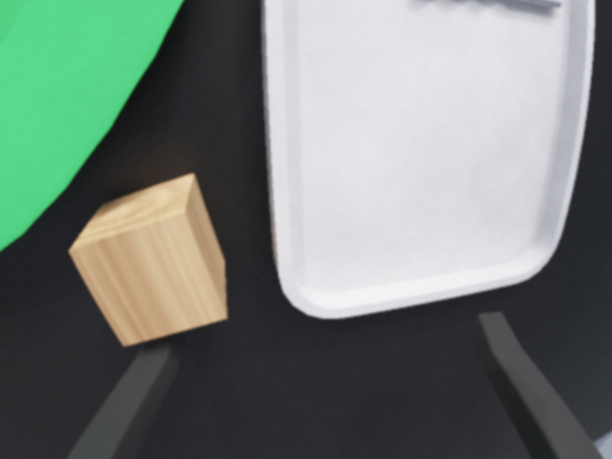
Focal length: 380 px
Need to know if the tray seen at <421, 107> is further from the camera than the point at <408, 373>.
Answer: Nope
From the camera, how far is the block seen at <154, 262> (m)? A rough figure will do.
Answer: I'd estimate 0.09 m.
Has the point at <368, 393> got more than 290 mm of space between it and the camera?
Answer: Nope
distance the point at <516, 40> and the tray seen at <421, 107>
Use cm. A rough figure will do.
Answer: About 5 cm apart.
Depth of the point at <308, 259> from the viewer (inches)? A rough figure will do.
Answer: Approximately 5 in.
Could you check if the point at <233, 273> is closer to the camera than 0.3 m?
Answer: Yep
